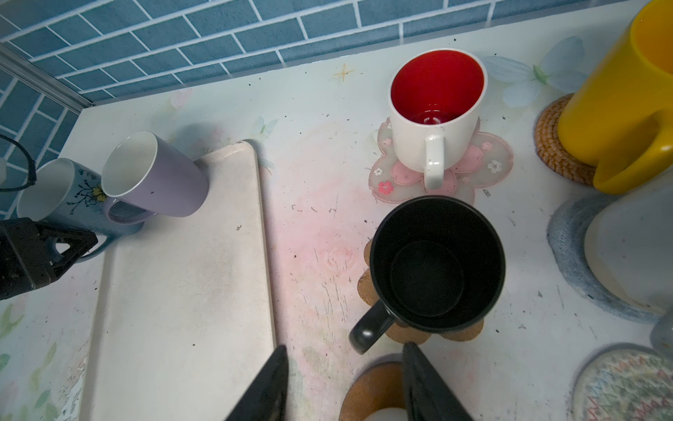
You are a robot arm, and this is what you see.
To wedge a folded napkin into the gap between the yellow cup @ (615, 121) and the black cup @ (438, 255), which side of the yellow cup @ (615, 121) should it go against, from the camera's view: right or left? Left
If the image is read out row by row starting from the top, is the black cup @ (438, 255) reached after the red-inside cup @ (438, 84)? Yes
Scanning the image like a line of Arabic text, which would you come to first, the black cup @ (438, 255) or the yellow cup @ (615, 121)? The yellow cup
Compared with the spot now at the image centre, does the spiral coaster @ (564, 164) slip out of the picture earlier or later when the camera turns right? Later
